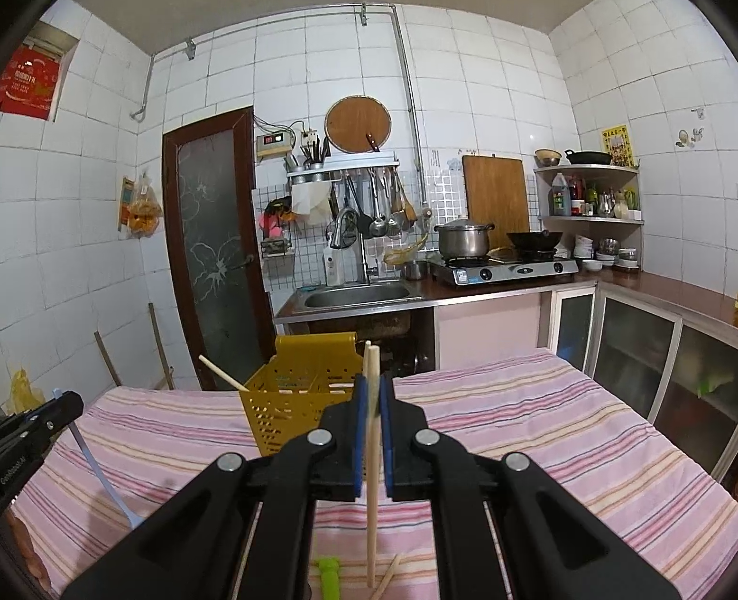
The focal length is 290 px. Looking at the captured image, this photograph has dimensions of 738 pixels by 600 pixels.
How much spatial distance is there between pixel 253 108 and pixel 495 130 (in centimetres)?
149.6

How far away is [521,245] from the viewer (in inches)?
53.17

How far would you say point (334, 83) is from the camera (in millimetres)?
1379

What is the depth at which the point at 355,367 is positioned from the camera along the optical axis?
36.0 centimetres

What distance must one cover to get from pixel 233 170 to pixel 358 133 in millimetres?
755

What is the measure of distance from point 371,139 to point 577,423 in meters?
1.594

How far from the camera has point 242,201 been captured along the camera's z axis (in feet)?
4.935

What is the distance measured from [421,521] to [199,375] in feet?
6.399

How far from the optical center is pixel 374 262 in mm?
1572

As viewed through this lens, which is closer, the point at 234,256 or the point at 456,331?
the point at 456,331

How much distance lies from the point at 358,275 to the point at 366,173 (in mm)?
564

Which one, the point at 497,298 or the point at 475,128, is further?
the point at 475,128

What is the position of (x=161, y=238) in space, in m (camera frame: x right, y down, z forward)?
(-1.322, -0.401, 1.499)

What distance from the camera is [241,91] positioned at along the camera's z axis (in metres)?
1.333

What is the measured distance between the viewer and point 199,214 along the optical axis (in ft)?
4.951

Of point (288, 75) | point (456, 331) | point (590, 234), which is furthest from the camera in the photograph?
point (590, 234)

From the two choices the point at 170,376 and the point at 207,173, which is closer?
the point at 207,173

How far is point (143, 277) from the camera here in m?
1.528

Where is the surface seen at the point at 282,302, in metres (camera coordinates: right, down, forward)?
(-0.497, 0.011, 1.644)

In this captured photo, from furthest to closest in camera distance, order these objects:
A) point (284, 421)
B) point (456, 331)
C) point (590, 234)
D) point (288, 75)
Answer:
1. point (590, 234)
2. point (288, 75)
3. point (456, 331)
4. point (284, 421)

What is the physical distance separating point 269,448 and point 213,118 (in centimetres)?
186.6

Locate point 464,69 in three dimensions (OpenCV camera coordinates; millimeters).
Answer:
(621, -1515, 1400)

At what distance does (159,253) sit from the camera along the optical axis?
4.984 feet
